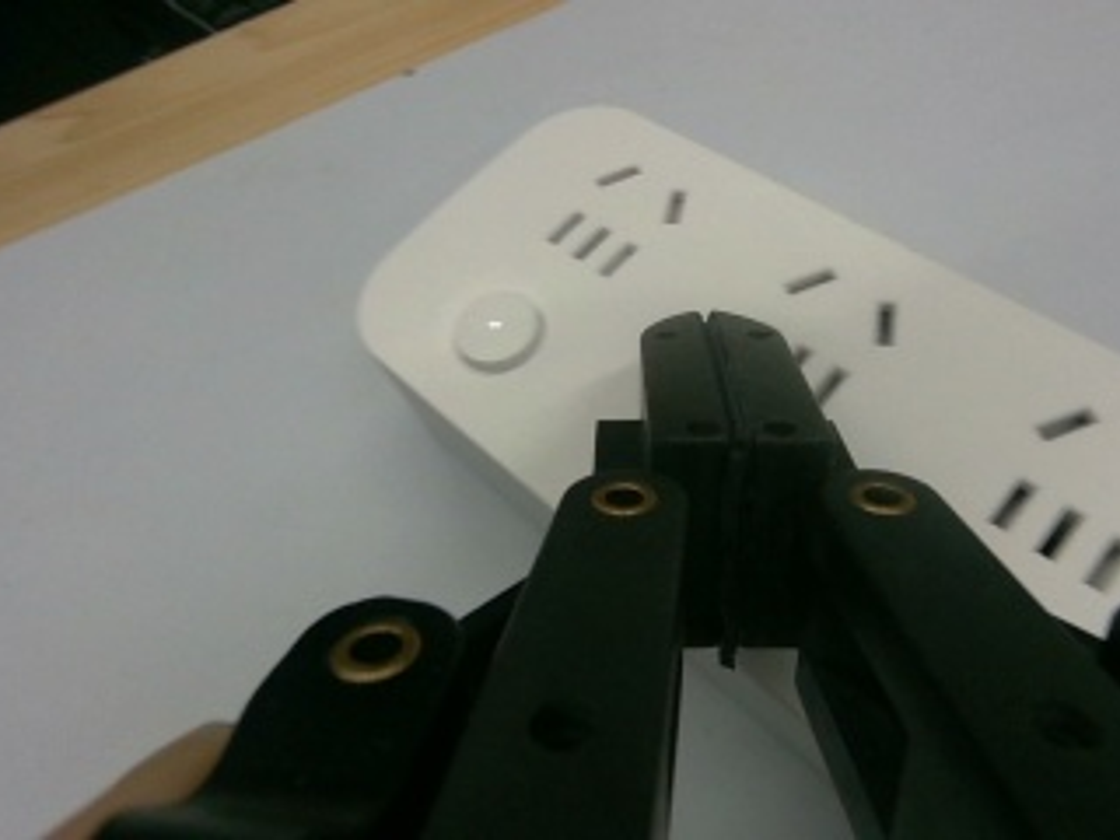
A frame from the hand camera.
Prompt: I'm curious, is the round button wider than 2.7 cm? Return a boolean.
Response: False

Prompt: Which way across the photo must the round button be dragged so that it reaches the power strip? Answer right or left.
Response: right

